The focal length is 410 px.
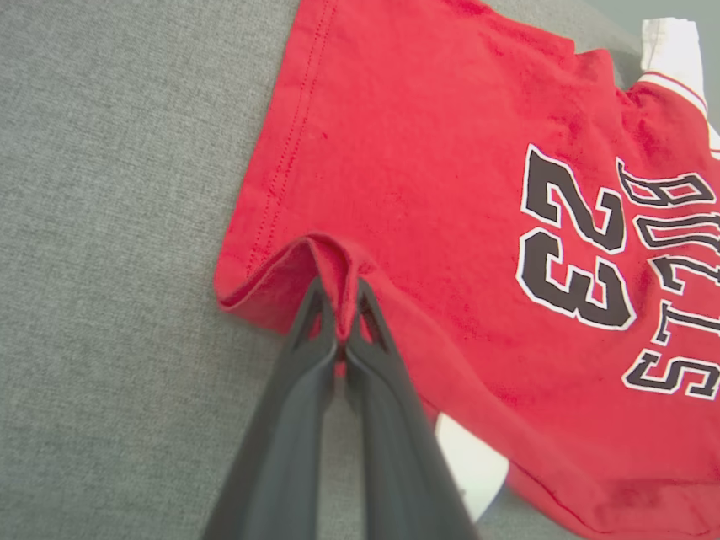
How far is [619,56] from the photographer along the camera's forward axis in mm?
351

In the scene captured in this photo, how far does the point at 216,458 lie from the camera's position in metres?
0.15

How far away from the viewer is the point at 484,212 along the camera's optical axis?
0.22 m

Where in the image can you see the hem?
(285, 259)

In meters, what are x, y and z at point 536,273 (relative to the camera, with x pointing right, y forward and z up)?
(0.094, 0.225, -0.002)

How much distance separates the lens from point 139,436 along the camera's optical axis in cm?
13.6

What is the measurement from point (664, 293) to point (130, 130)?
292 mm

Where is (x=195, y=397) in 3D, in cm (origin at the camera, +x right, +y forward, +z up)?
(-6.0, 14.5, -4.6)

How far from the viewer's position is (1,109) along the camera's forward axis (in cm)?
13.4

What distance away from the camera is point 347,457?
0.16 meters

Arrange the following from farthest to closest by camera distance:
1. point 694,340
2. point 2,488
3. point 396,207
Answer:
point 694,340, point 396,207, point 2,488

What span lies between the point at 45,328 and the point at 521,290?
210mm

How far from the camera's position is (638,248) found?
10.33 inches

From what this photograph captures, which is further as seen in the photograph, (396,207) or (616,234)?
(616,234)

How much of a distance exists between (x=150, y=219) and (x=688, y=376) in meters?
0.30

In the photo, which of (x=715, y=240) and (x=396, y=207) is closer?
(x=396, y=207)

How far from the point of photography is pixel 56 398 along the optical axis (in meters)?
0.13
